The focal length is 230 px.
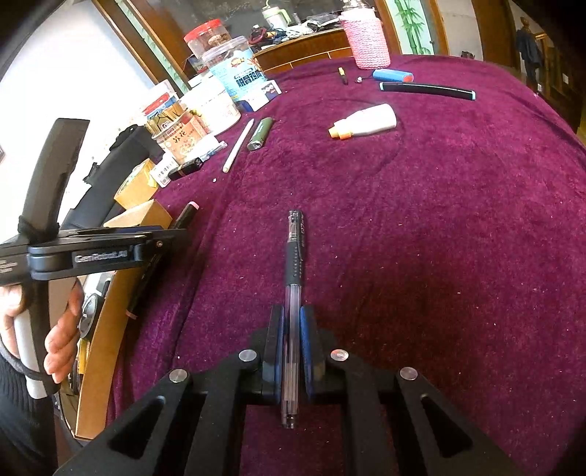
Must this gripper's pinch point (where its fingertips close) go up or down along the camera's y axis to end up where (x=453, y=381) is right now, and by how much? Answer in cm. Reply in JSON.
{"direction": "down", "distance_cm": 2.8}

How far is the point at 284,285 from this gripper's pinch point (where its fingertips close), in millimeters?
24

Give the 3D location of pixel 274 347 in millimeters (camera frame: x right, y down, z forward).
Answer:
(-6, 38, 84)

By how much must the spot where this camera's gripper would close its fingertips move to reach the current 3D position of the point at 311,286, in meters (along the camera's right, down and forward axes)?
(0.013, -0.015, 0.010)

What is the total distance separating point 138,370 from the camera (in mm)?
154

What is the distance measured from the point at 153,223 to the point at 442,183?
11.72 inches

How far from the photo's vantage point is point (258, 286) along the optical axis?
155 millimetres

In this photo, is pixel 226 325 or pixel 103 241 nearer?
pixel 103 241

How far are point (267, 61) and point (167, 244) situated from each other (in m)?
1.193

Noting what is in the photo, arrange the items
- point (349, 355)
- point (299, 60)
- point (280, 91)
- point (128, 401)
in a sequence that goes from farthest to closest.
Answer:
point (299, 60) > point (280, 91) > point (128, 401) > point (349, 355)

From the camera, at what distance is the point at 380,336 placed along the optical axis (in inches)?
4.20

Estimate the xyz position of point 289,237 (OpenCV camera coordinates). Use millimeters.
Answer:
(0, -10, 158)

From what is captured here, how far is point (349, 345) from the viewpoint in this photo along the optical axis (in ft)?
0.363

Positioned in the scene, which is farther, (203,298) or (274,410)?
(203,298)

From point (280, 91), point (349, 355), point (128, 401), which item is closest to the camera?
point (349, 355)

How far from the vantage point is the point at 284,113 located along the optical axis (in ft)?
1.019

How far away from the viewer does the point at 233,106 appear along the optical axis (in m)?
0.360

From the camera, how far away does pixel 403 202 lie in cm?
14.4

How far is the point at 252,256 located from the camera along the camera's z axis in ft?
0.565

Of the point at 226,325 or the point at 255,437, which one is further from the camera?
the point at 226,325

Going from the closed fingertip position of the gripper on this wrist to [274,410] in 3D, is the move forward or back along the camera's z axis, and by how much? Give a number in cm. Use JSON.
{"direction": "back", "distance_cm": 2.5}

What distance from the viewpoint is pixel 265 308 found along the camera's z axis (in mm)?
144

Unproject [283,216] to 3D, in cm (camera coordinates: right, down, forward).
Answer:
(-0.5, -3.0, 18.3)

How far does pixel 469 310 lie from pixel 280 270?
0.124 meters

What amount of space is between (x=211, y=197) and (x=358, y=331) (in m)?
0.216

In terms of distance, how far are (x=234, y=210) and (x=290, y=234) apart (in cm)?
8.3

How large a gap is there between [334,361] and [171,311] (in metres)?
0.159
